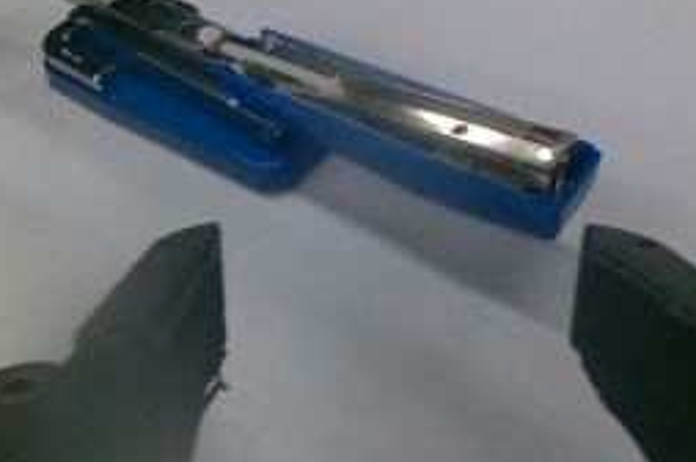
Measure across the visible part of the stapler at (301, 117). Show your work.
Physical span ≈ 4.5 cm
Edges: (275, 190), (327, 51)
Span in pixels = √((327 − 275)² + (190 − 51)²) = 148 px
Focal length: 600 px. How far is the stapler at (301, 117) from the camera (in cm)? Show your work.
Distance from the camera = focal length × physical span ÷ span in pixels = 600 × 4.5 ÷ 148 = 18.2 cm
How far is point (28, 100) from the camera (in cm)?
23.8
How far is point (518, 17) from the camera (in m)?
0.23
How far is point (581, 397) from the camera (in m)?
0.14
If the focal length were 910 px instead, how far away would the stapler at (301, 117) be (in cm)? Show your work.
Distance from the camera = focal length × physical span ÷ span in pixels = 910 × 4.5 ÷ 148 = 27.7 cm
